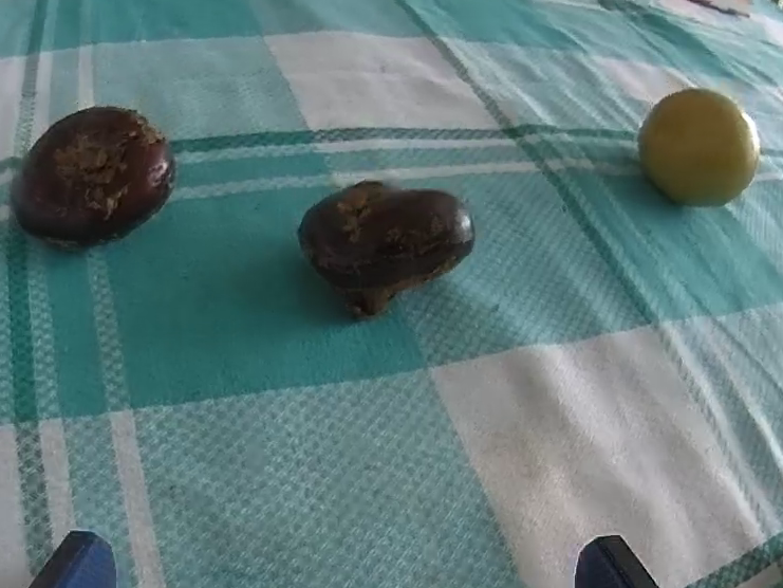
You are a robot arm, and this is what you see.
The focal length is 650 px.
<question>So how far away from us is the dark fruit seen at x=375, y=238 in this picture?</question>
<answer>14.7 cm or so.</answer>
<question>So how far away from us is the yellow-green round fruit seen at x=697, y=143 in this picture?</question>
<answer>21.0 cm or so.</answer>
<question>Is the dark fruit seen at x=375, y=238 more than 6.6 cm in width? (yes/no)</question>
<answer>no</answer>
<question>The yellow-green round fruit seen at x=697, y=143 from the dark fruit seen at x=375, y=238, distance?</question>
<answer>Just about 15.2 cm.</answer>
